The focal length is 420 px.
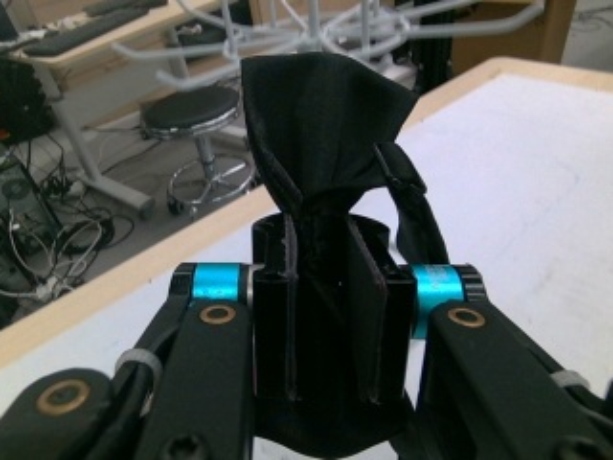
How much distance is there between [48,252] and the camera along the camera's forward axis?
55.42 inches

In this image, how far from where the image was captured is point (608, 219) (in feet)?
1.274

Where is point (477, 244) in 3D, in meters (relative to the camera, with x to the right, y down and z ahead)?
(0.152, 0.013, 0.382)

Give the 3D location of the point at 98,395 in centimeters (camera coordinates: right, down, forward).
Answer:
(-2.8, 2.2, 5.4)

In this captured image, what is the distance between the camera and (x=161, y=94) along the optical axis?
1832 mm

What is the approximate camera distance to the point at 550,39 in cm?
184.8

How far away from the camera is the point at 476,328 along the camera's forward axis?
0.230ft

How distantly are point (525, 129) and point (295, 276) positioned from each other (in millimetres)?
528

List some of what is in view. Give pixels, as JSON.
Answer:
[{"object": "bow tie", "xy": [320, 123]}]

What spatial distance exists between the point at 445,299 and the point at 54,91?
1.758 m

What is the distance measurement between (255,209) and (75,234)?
4.364ft

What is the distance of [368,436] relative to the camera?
9.0cm

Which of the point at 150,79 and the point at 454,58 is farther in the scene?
the point at 454,58

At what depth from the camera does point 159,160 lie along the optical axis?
1.966 meters

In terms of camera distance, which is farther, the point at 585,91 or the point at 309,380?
the point at 585,91

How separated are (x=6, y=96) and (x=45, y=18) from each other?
0.537 meters

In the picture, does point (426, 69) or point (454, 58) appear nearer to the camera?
point (426, 69)

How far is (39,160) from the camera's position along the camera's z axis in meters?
2.075
